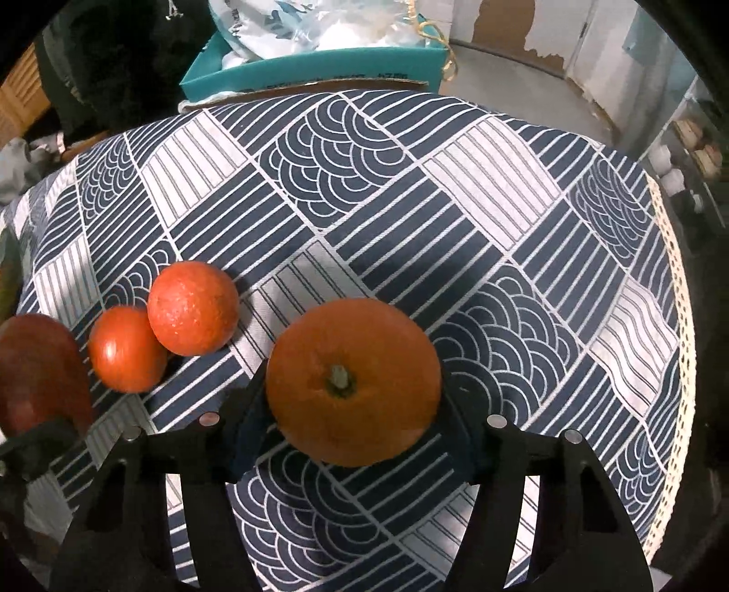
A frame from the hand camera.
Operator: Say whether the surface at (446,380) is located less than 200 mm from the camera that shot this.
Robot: yes
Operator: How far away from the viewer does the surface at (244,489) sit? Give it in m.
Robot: 0.109 m
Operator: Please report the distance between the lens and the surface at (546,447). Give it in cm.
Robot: 6.1 cm
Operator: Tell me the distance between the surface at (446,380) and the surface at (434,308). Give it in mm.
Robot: 49 mm
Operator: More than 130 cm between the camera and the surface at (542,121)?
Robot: no
